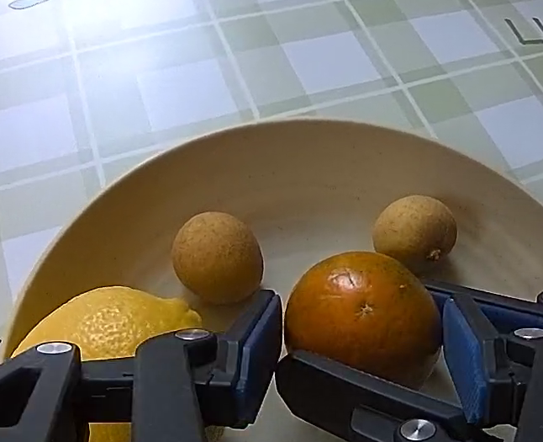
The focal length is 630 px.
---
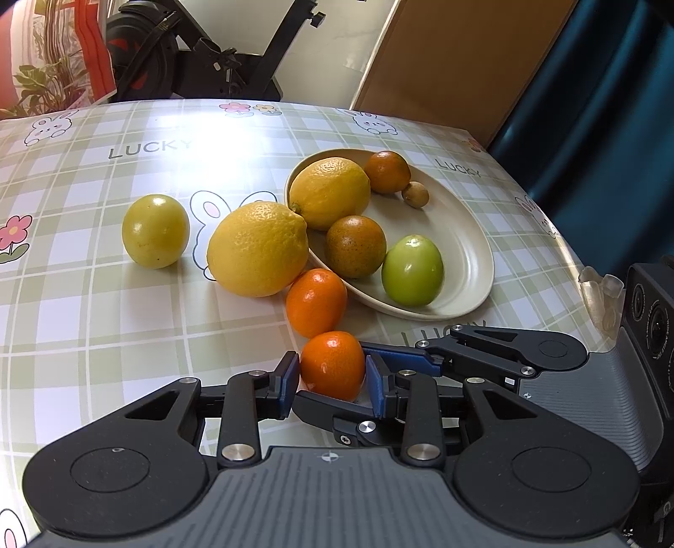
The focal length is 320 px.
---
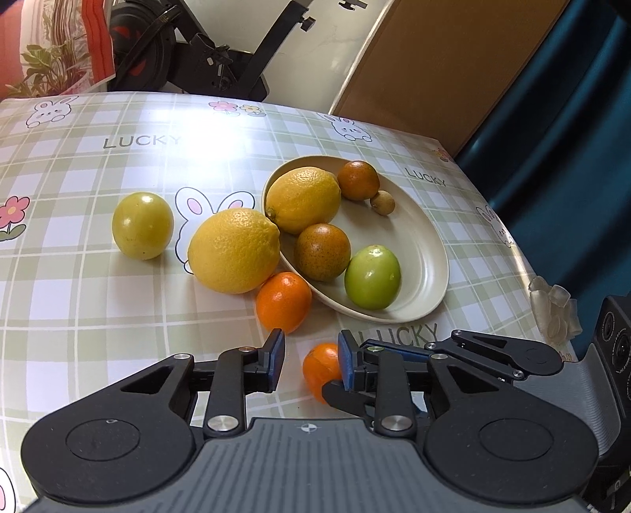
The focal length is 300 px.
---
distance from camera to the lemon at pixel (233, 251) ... 17cm
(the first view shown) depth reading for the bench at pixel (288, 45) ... 27cm
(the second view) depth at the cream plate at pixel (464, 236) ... 29cm
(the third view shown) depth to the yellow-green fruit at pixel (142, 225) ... 17cm
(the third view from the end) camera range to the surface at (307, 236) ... 21cm
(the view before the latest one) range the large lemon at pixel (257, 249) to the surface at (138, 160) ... 19cm
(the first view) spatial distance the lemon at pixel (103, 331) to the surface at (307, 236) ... 9cm
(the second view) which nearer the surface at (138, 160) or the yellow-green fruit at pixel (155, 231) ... the yellow-green fruit at pixel (155, 231)
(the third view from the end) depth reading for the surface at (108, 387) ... 10cm
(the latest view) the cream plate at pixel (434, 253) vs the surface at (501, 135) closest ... the cream plate at pixel (434, 253)
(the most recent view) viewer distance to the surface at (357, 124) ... 46cm
